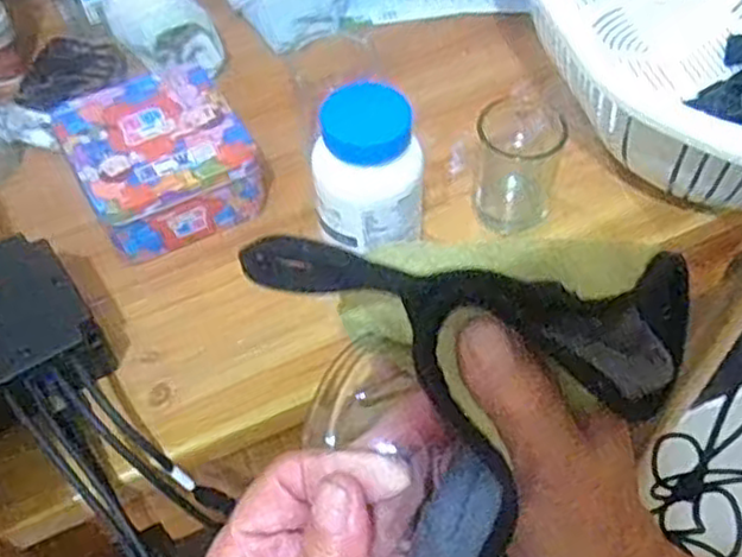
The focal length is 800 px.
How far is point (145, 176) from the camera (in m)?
0.474
